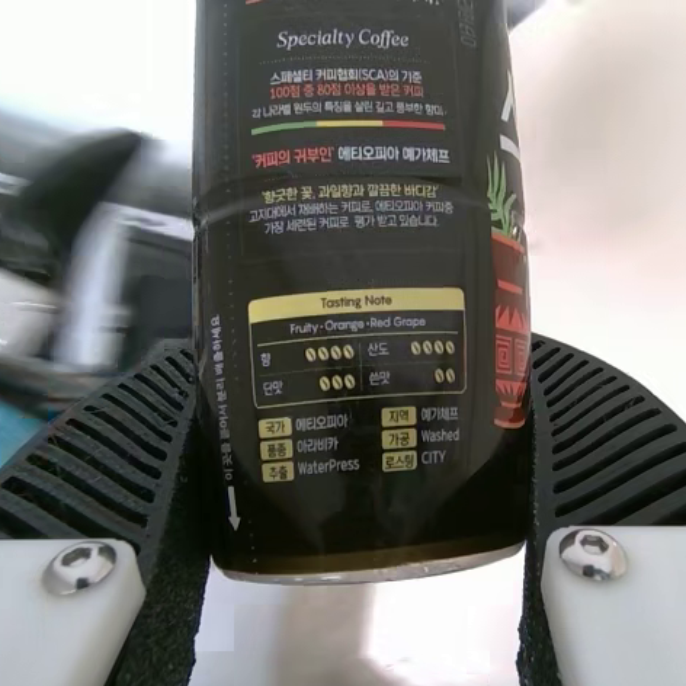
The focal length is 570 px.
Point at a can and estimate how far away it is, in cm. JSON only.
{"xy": [364, 298], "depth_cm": 8.5}
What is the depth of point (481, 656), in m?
0.45
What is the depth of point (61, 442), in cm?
8.5
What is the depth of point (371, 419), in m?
0.08
